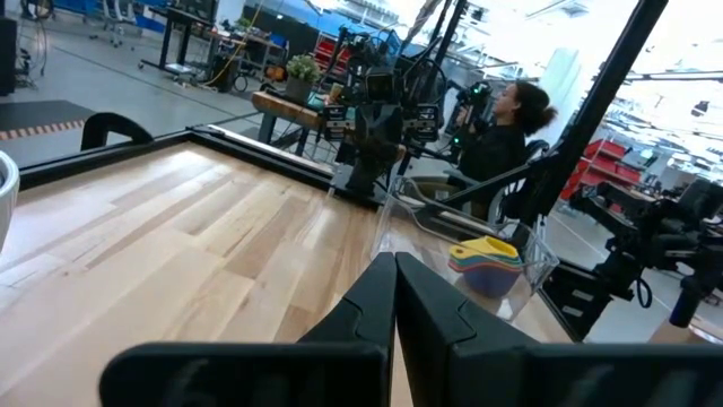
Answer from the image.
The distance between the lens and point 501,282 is 0.53 m.
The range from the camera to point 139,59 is 5.51 m.
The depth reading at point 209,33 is 5.28 m.
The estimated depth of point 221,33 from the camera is 5.23 m.
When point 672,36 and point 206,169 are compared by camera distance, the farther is point 672,36.
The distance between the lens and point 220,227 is 0.48 m.
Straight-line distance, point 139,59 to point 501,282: 6.58 m.
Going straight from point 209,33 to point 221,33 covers 0.22 m.
